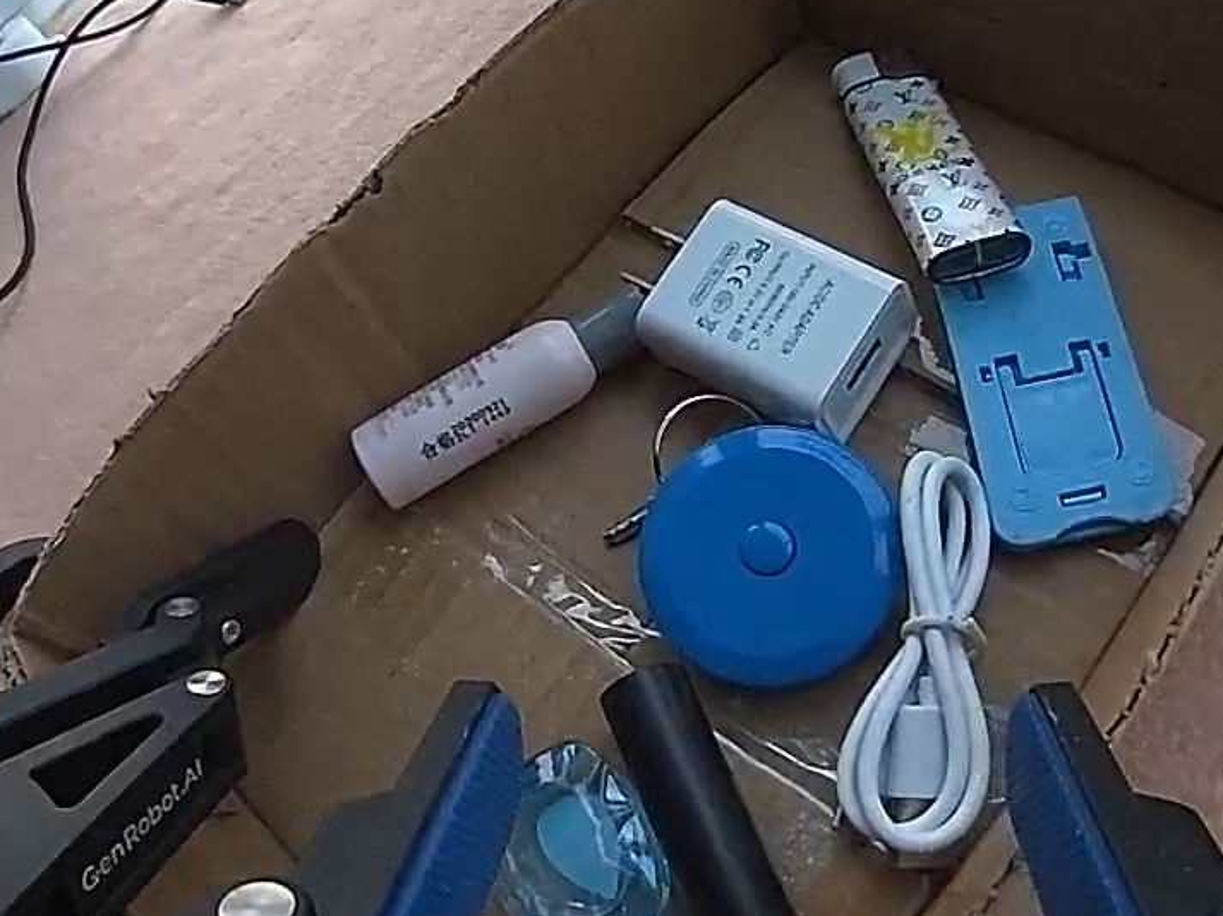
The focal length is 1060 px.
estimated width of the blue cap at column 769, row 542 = 49 mm
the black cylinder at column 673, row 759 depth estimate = 174 mm
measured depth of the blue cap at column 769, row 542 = 195 mm
